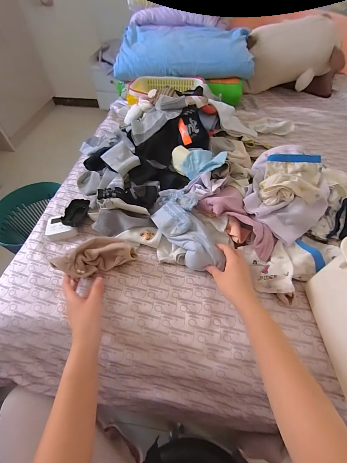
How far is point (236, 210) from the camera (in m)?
0.482
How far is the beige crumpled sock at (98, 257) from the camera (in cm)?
48.2
